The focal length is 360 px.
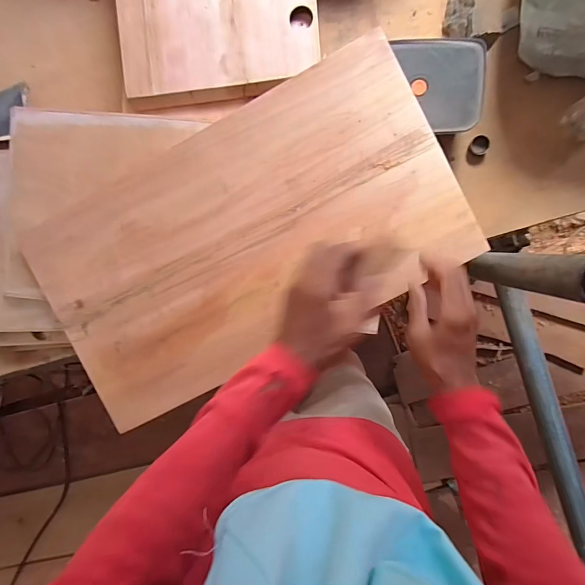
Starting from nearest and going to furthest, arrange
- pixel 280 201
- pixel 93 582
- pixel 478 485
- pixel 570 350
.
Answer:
pixel 93 582, pixel 478 485, pixel 280 201, pixel 570 350

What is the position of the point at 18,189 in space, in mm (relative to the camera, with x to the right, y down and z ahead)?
(-432, -163, 563)

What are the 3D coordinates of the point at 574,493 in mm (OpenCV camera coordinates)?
(548, 392, 689)

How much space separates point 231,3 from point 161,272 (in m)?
0.409

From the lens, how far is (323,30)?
1.959ft

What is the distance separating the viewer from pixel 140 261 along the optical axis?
545mm

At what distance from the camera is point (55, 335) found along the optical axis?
0.636 meters

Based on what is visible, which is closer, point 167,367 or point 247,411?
point 247,411

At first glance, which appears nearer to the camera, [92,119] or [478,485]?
[478,485]

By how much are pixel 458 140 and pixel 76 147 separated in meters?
0.606

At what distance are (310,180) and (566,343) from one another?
1326 millimetres

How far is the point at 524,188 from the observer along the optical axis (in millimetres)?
586

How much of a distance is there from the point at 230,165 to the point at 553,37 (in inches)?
19.48

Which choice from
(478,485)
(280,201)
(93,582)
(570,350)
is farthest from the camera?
(570,350)

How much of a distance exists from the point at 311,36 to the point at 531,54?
13.25 inches

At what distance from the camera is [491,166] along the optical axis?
58.9 cm

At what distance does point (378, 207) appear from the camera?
1.672 feet

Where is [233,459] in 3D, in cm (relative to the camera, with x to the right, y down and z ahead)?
(-5.6, 15.7, 33.3)

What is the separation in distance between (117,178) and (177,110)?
0.139 meters

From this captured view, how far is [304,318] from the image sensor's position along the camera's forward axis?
0.355 metres

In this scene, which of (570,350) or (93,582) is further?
(570,350)

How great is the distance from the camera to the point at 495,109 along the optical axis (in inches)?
23.44

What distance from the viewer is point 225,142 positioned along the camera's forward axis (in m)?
0.523
